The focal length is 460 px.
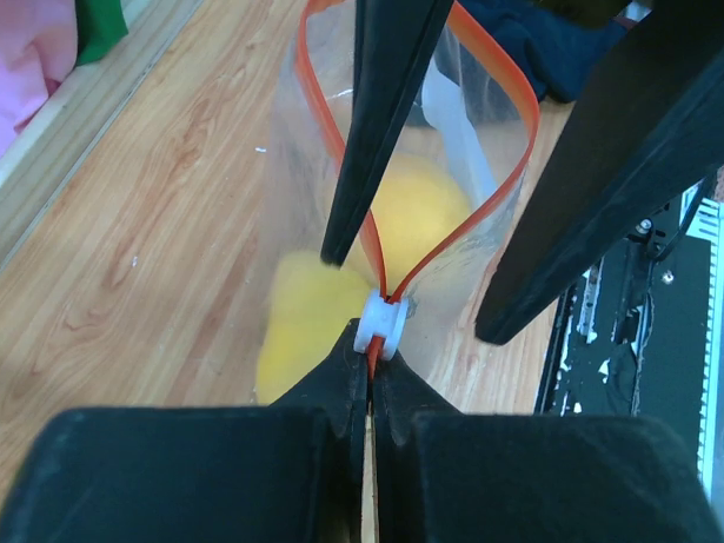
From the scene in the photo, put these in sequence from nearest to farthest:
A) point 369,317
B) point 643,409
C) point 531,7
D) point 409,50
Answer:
1. point 409,50
2. point 369,317
3. point 643,409
4. point 531,7

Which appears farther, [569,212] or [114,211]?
[114,211]

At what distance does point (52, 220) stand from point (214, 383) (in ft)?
0.69

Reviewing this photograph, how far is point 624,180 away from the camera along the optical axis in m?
0.07

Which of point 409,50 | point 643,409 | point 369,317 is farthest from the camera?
point 643,409

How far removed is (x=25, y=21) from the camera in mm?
322

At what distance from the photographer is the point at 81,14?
36.5 cm

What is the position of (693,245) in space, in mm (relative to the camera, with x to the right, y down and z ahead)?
(309, -24, 417)

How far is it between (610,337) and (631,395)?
0.160 feet

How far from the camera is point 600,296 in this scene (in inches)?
15.66

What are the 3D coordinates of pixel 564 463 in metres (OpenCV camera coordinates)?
(0.014, 0.014, 0.032)

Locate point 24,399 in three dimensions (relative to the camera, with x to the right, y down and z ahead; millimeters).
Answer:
(-254, 97, 346)

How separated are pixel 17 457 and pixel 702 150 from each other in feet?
1.40

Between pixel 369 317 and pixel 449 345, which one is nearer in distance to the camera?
pixel 369 317

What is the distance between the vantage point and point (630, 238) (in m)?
0.42

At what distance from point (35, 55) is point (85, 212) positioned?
0.410 feet

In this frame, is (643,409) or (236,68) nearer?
(643,409)

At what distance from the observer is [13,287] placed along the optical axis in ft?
1.24

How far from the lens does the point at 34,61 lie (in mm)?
358

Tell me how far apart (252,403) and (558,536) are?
34.7cm

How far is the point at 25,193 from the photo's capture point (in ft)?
1.25

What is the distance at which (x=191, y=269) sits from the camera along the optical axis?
392 mm

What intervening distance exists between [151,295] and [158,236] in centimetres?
5.4
